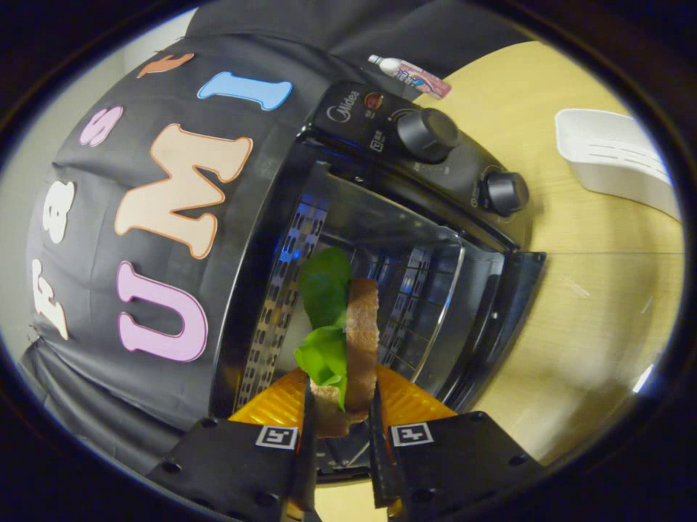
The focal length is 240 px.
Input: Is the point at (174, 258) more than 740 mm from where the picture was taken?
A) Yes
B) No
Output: B
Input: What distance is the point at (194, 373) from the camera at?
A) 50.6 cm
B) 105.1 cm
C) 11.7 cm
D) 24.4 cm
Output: A
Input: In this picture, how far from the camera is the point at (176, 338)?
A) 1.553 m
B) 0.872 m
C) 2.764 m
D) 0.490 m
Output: D
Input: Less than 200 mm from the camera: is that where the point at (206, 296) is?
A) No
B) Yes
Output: A
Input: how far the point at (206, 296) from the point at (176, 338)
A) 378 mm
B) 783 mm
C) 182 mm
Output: C
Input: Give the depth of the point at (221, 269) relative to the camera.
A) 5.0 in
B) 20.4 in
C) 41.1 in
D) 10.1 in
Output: B
